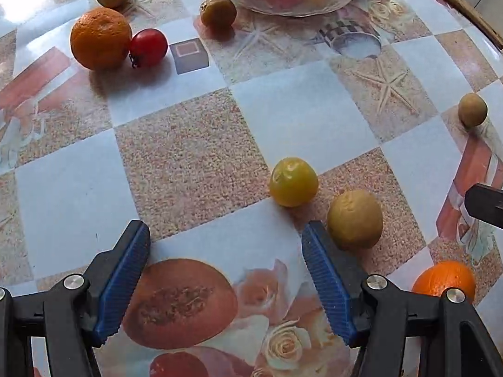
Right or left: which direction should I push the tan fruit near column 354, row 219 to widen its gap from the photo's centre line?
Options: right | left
right
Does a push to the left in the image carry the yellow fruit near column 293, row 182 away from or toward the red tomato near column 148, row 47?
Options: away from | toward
toward
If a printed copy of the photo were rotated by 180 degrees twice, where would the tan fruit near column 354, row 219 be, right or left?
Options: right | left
right
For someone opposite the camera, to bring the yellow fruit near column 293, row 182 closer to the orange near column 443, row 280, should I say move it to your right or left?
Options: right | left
left
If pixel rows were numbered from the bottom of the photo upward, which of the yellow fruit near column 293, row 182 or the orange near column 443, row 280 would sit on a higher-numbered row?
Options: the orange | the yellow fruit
the yellow fruit
